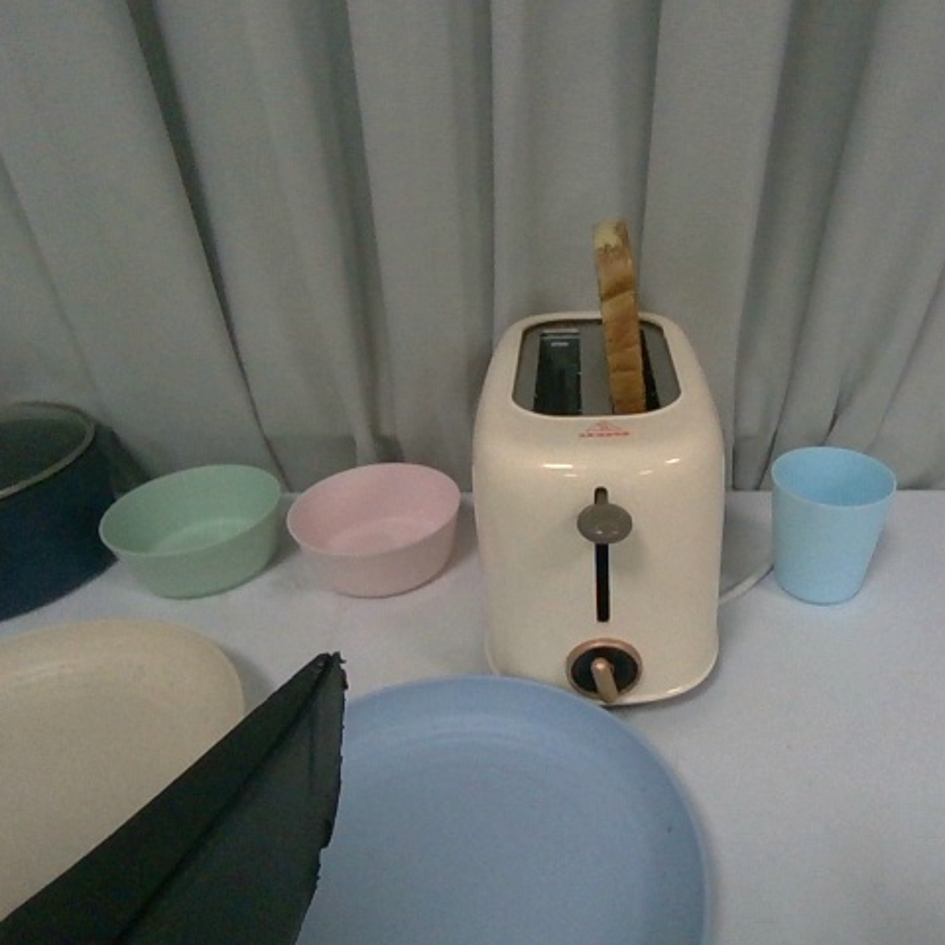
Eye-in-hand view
If the light blue cup were pushed sideways toward the image's middle, would it go left or right? Answer: left
If an object sitting exactly at the photo's centre swapped places with the light blue cup, which way would that object move, right or left? Answer: right
